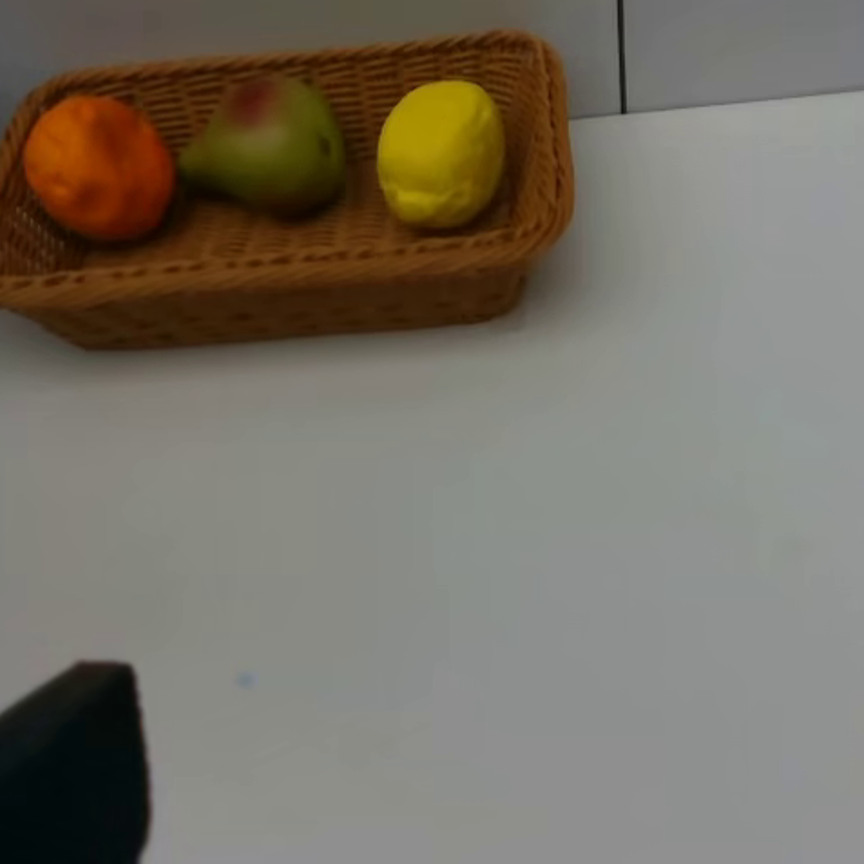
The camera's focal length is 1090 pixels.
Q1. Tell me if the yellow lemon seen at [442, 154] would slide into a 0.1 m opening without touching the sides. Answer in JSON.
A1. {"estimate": true}

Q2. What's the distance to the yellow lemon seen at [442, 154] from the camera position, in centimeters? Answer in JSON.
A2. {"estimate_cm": 54.2}

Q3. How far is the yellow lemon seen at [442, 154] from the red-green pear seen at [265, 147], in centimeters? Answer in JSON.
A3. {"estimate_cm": 9.3}

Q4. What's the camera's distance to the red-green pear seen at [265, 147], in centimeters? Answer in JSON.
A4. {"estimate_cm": 55.7}

